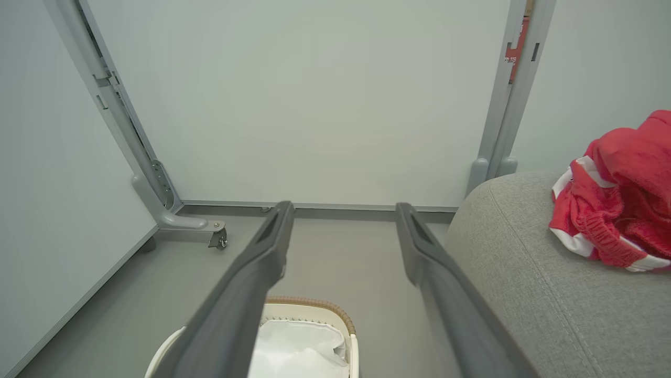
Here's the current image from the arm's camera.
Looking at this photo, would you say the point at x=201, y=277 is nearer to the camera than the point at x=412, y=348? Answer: No
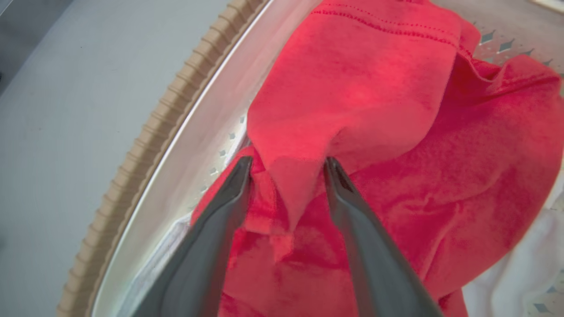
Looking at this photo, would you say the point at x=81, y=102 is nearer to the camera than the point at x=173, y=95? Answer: No
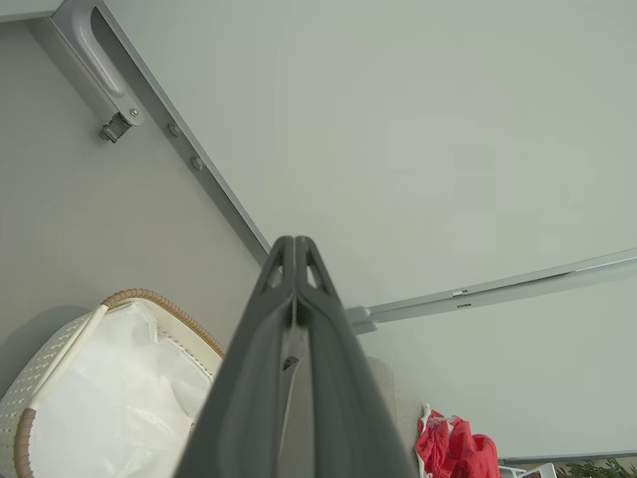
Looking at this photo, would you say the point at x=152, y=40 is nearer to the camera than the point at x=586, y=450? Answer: Yes
